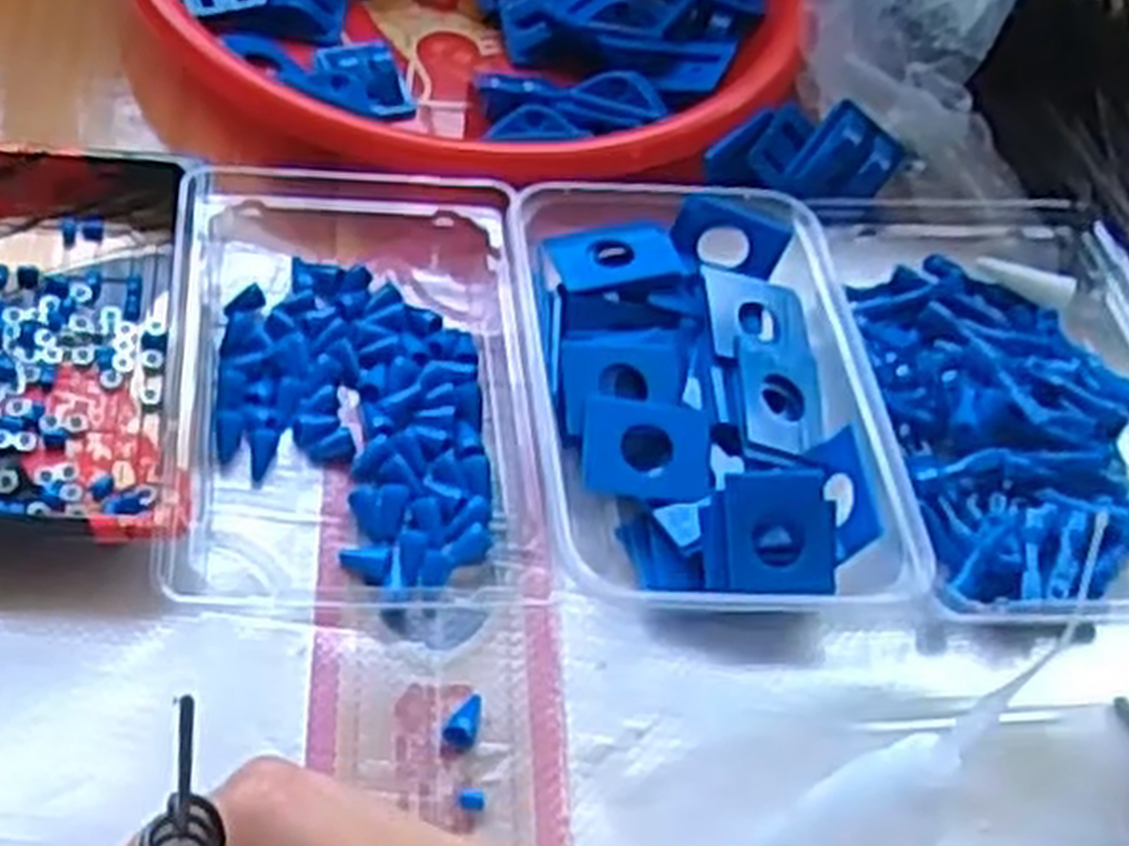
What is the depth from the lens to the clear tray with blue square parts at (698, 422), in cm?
45.6
